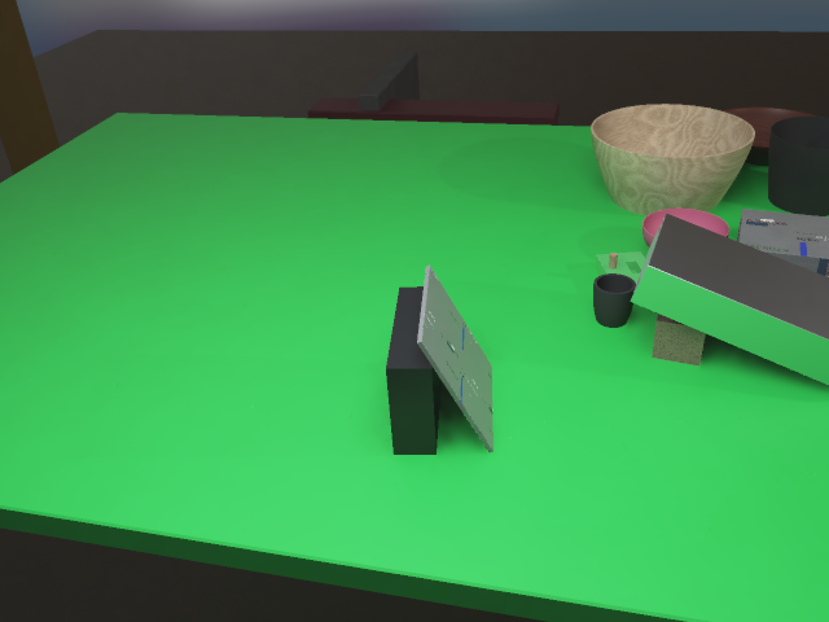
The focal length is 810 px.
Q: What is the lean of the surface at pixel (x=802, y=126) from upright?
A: 6 deg.
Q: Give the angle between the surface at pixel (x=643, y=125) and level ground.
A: 75 deg.
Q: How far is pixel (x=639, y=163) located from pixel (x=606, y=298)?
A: 27.6cm.
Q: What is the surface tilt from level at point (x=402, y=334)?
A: 0 deg.
